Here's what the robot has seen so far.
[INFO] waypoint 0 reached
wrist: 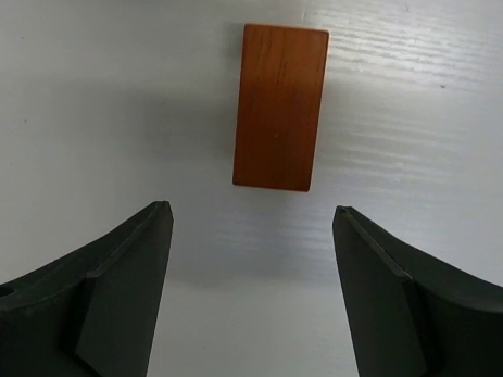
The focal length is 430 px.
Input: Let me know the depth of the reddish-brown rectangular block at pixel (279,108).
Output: 15.0 cm.
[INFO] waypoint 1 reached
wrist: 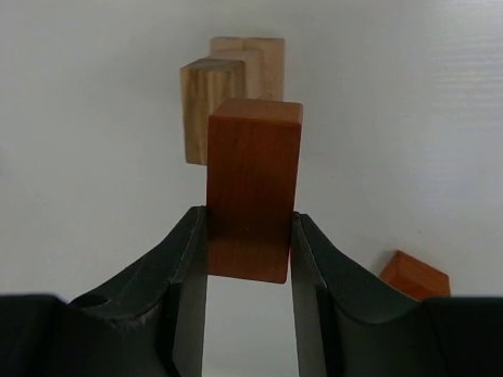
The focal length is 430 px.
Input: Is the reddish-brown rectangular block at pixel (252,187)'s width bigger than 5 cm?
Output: No.
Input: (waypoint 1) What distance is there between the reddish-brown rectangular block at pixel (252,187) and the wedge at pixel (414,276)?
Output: 21.7 cm.
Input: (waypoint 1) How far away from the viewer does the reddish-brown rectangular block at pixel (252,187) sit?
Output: 13.7 cm.
